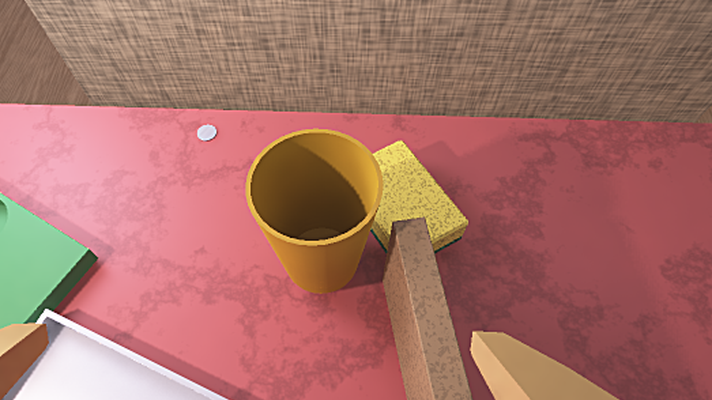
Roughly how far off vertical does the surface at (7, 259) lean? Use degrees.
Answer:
90 degrees.
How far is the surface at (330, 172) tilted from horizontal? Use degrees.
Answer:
83 degrees.
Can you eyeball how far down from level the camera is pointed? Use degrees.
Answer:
59 degrees.
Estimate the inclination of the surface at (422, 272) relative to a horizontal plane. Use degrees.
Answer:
0 degrees.
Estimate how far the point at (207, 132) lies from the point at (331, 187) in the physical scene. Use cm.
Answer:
16.7 centimeters.
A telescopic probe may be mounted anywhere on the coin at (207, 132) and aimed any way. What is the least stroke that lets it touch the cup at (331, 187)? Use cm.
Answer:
13.3 centimeters.
